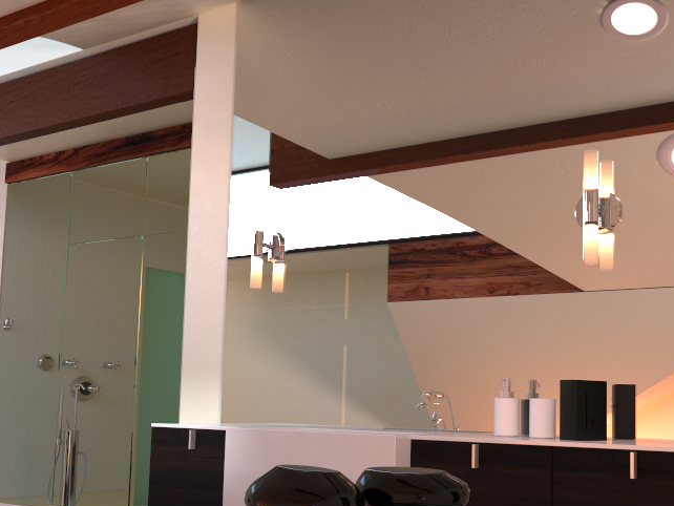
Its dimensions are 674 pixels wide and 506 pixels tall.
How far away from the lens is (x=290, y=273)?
337cm

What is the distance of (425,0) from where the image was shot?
3.27 metres

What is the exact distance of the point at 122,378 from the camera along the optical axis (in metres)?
5.33

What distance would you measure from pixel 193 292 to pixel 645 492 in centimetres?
201

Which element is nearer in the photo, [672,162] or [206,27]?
[672,162]

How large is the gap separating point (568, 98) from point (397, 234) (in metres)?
0.69

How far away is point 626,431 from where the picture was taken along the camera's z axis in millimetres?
2583

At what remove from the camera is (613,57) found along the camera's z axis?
111 inches

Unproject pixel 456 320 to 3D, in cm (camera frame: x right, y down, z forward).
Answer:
(38, 22, 295)

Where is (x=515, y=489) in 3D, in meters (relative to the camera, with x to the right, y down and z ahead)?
(0.46, 0.61, 2.36)

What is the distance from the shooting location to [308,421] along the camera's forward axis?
322 cm

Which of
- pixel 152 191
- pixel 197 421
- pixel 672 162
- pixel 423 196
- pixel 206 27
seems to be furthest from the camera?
pixel 152 191

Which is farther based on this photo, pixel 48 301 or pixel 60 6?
pixel 48 301

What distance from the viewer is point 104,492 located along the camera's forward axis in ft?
17.3

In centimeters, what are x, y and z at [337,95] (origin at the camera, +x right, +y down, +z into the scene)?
(0, -57, 341)

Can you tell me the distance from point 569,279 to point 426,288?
0.48 meters

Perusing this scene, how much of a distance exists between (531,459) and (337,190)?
1.32 m

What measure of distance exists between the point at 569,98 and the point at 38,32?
1631 millimetres

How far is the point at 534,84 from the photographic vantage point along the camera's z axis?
2955mm

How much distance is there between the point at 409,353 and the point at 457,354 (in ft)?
0.57

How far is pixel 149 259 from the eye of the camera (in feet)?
17.6

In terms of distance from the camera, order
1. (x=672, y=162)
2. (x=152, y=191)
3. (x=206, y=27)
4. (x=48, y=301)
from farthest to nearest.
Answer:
1. (x=48, y=301)
2. (x=152, y=191)
3. (x=206, y=27)
4. (x=672, y=162)

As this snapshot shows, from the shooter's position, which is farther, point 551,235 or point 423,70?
point 423,70
